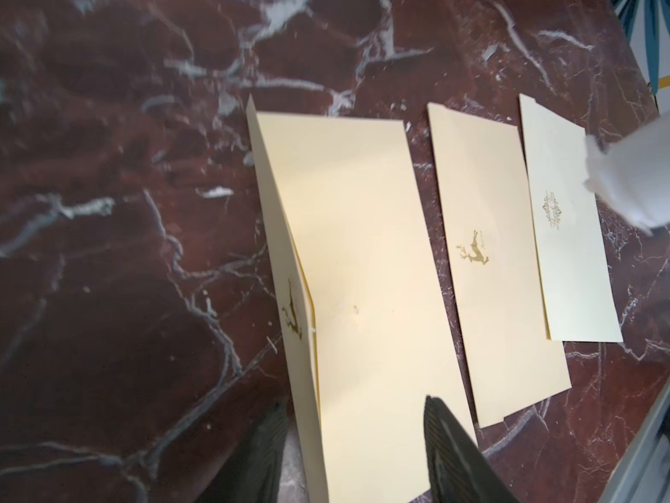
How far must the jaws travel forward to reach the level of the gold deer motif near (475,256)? approximately 0.129m
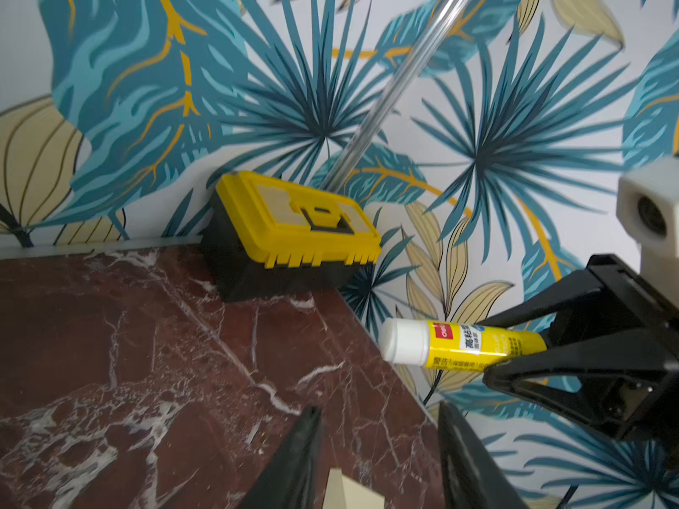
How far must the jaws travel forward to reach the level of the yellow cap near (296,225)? approximately 0.404m
